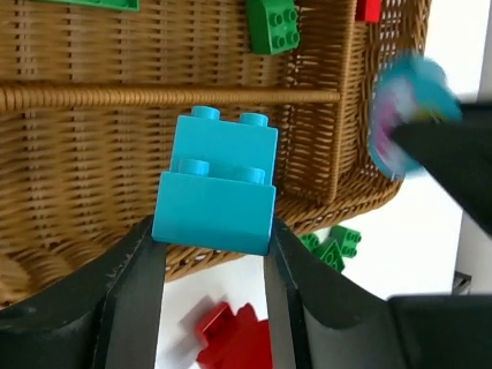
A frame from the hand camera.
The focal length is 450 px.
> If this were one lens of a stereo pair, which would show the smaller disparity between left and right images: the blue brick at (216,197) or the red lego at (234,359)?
the red lego
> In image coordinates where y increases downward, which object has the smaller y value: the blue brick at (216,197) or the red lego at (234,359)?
the blue brick
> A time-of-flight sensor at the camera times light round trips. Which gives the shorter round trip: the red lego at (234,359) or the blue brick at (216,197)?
the blue brick
